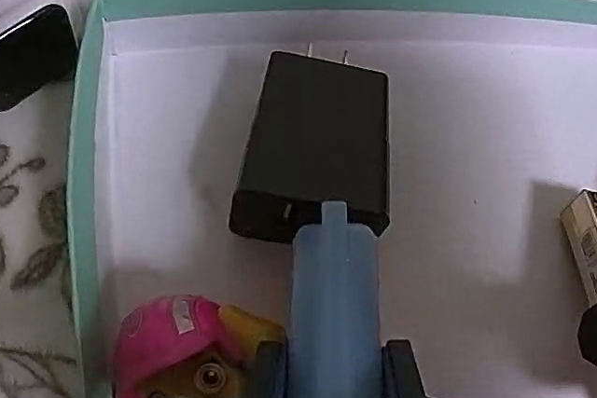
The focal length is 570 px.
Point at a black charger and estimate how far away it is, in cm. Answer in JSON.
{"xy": [316, 146], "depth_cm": 15.6}
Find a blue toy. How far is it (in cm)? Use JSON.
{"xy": [335, 309], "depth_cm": 11.8}
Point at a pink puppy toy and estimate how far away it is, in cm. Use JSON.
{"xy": [181, 365], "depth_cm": 12.4}
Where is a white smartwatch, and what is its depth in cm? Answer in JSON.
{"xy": [13, 34], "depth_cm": 15.1}
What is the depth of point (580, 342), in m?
0.165
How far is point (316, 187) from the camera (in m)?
0.150
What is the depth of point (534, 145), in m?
0.207
